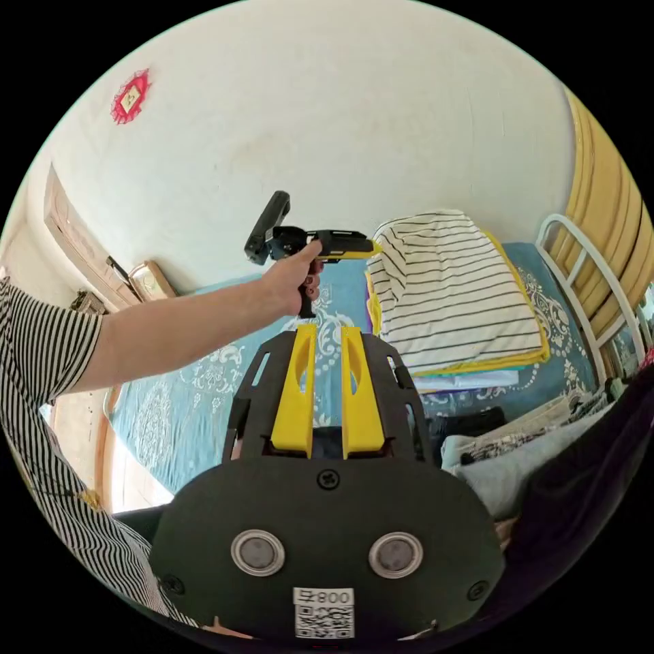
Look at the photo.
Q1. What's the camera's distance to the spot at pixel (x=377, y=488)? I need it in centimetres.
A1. That's 4 cm.

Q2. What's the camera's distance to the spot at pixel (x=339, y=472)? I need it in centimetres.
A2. That's 5 cm.

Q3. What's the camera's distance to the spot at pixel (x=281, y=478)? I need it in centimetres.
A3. That's 4 cm.

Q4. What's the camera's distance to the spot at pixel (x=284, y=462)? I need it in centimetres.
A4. That's 5 cm.

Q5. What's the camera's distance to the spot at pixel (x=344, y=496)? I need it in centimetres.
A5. That's 4 cm.

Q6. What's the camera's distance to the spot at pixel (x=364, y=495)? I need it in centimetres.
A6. That's 4 cm.

